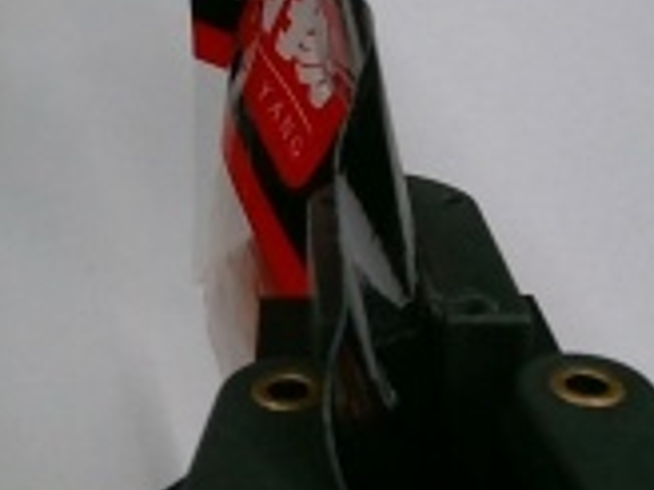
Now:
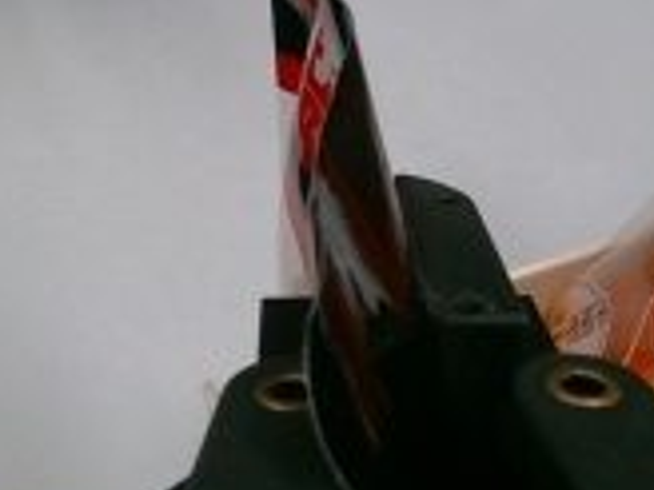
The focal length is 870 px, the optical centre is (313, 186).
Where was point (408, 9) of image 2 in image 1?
[636, 151]
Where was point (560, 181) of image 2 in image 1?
out of view
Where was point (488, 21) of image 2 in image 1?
out of view
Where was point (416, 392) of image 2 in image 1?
on the gripper
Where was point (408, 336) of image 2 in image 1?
on the gripper
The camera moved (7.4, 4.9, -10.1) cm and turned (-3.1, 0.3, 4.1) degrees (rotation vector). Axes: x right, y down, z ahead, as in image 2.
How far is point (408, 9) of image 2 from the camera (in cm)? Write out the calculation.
Match in image 1: (636, 151)
Lens distortion: small
Without the rotation = (636, 151) rotated by (3.1, -0.3, -4.1) degrees = (627, 81)
Shift in x = 627 - 408 = 219 px
Pixels from centre = 627 - 313 = 314 px
Depth = (focal length * move right - pixels from centre * move ahead) / shift = (870 * 7.4 - 314 * (-10.1)) / 219 = (6438 - (-3171.4)) / 219 = 9609.4 / 219 = 43.9 cm
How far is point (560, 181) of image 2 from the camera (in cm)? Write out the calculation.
Match in image 1: out of view, so can't triangulate
Depth by eye ≈ 36.6 cm
